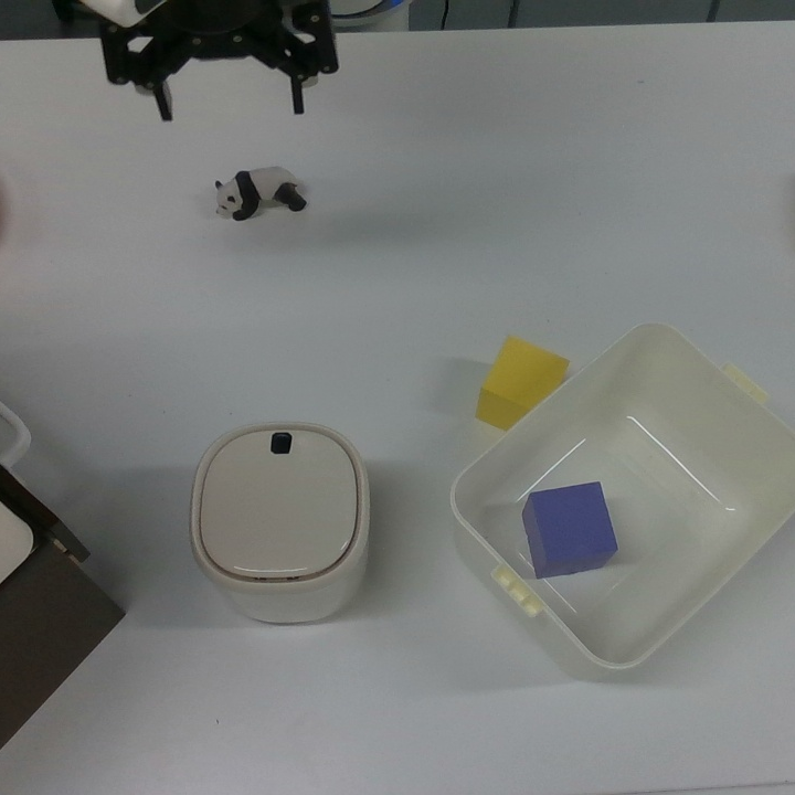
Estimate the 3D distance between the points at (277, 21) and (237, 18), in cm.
4.4
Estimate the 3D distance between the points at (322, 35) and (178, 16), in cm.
9.8
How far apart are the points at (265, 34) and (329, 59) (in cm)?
4.6
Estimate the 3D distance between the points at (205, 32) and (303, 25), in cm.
7.0
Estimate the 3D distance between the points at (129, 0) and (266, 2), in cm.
11.4
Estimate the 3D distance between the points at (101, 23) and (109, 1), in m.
0.116
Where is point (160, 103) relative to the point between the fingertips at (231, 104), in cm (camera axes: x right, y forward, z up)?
-4.4, -2.6, -0.7
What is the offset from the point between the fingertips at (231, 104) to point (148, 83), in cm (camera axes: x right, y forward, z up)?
-4.5, -5.0, -0.1
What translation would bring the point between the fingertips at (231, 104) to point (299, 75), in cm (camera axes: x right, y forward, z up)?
5.4, -4.2, 0.7
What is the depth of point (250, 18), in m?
0.584
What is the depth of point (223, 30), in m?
0.580
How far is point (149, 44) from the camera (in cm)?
64.9
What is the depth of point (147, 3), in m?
0.511
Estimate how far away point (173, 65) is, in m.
0.633
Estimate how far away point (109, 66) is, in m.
0.636
